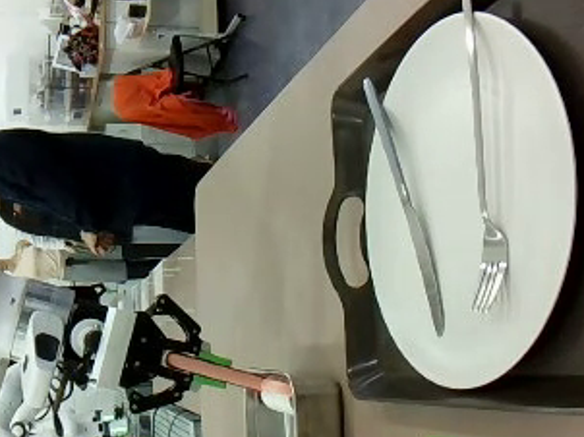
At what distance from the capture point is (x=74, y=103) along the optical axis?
4401 millimetres

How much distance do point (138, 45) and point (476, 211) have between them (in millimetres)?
3775

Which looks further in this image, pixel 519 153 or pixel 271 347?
pixel 271 347

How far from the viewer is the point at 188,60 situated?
4.150 meters

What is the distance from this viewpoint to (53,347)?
63.1cm

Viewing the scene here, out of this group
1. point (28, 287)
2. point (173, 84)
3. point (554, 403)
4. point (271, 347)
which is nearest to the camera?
point (554, 403)

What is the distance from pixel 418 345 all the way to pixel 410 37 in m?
0.239

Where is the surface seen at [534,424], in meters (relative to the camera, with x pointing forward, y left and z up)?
(0.424, -0.159, -0.130)

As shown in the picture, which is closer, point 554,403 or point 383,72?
point 554,403

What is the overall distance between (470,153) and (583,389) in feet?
0.598

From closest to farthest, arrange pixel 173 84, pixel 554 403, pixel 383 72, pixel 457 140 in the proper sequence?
pixel 554 403 → pixel 457 140 → pixel 383 72 → pixel 173 84

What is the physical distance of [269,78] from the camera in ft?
11.452

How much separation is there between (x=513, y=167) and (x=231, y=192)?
2.418ft

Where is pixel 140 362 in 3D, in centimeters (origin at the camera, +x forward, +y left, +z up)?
(67.9, 15.1, -14.3)

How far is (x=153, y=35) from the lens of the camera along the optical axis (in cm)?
388.4

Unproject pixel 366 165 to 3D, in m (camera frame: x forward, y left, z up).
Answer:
(0.630, -0.067, 0.048)

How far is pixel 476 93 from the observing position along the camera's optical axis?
0.458 metres

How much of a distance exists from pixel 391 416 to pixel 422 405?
10.4 centimetres

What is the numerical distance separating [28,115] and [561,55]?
4.326 meters

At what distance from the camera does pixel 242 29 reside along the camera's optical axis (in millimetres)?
3878

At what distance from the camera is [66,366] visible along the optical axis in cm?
63.2

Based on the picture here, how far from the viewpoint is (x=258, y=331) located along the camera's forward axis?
978 mm

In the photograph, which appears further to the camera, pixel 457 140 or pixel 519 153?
pixel 457 140
